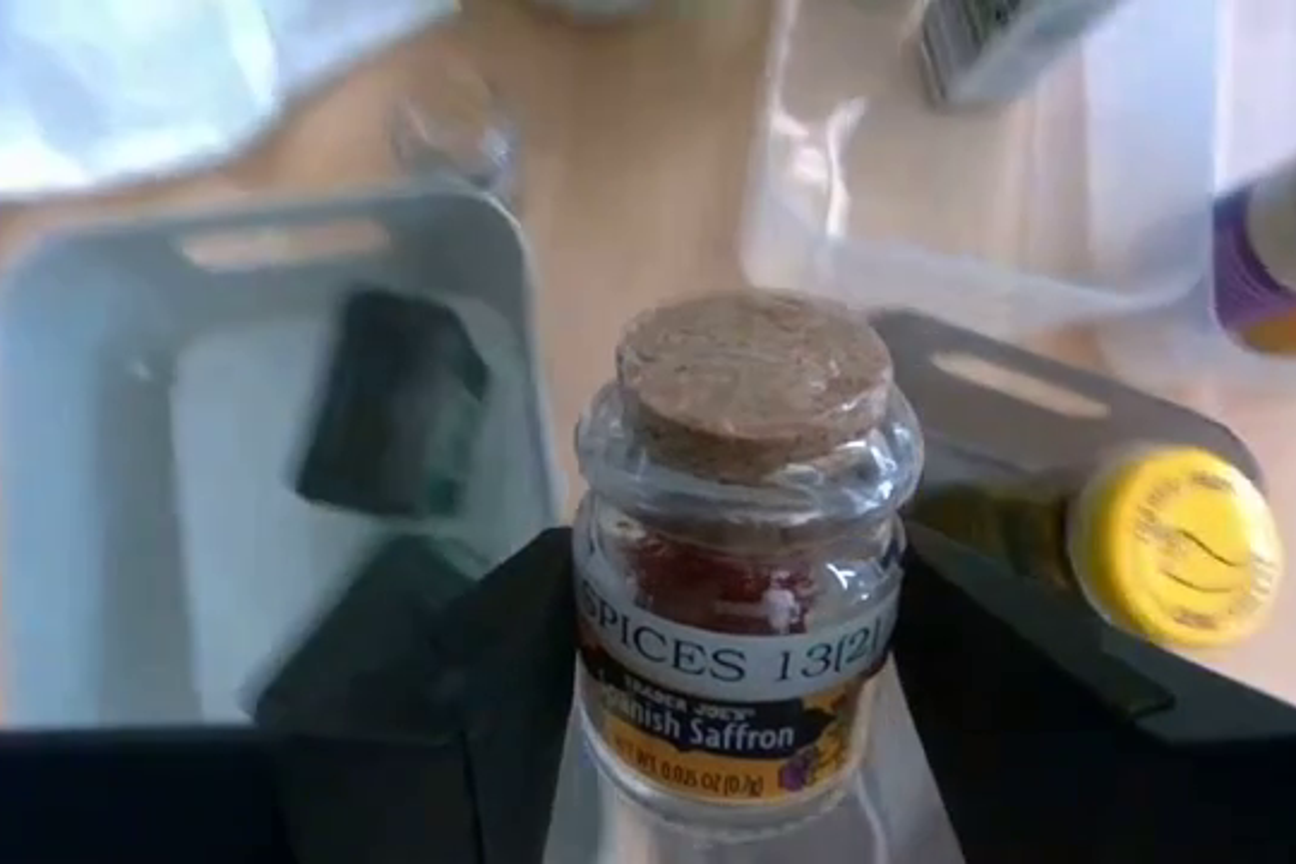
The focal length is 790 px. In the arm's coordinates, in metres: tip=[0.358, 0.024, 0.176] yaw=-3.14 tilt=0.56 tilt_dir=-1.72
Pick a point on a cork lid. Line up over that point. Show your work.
Cork lid: pixel (752, 385)
Spot straight below the gripper: (726, 564)
Offset right in the image ≈ -0.002 m
Offset up in the image ≈ 0.018 m
Image right, in the arm's axes = (cos(yaw), sin(yaw)) = (cos(-3.14), sin(-3.14)) = (-1.000, -0.002)
Image up, in the arm's axes = (-sin(yaw), cos(yaw)) = (0.002, -1.000)
Move = offset right × image right + offset up × image up = -0.002 × (-1.000, -0.002) + 0.018 × (0.002, -1.000) = (0.002, -0.018) m
Target = tip + move = (0.358, 0.024) + (0.002, -0.018) = (0.360, 0.006) m
Distance to move = √(0.002² + (-0.018)²) = 0.018 m
Lined up to begin with (within 0.02 m)? 0.018 < 0.02, so yes
